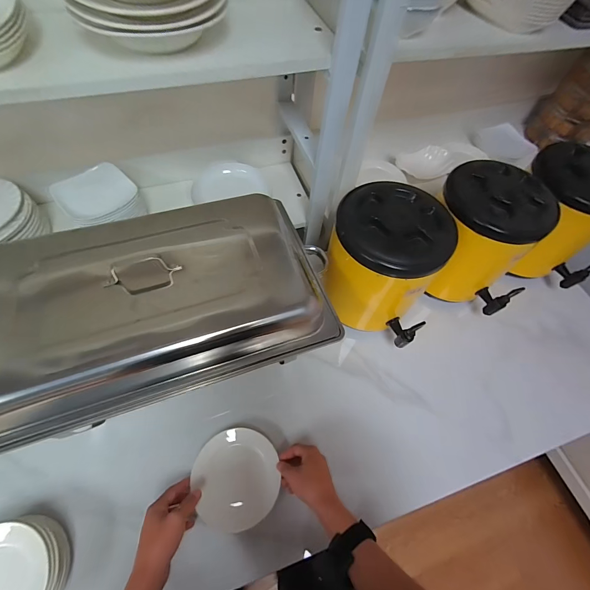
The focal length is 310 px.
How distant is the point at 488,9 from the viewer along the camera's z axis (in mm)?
597

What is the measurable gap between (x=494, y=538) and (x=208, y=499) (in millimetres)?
1421

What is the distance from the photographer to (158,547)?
41.1cm

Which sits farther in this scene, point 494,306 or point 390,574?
point 494,306

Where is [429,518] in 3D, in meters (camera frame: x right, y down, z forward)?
(0.592, 0.983, 1.357)

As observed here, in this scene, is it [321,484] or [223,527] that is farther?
[223,527]

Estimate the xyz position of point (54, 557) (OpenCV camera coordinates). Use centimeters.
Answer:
(-36.1, 39.5, 46.3)

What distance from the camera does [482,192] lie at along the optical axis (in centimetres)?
60.5

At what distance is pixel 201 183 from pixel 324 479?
69.5 centimetres

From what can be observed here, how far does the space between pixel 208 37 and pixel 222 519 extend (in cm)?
82.4

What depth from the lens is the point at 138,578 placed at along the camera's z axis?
387 mm

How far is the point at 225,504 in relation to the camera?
54.0 centimetres

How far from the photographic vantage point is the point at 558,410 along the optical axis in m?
0.687

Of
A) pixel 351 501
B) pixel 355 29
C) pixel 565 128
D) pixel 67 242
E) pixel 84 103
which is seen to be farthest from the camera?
pixel 565 128

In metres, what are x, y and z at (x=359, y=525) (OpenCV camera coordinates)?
(0.088, 0.316, 0.422)

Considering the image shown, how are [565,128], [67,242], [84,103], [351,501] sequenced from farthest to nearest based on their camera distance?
[565,128] → [84,103] → [351,501] → [67,242]

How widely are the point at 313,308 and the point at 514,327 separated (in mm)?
660

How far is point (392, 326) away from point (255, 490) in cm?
41.8

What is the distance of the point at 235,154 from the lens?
2.946ft

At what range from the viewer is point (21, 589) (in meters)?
0.446

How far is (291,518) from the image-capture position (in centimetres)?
54.2

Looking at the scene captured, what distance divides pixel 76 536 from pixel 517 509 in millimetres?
1613

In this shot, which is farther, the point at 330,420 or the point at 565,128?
the point at 565,128
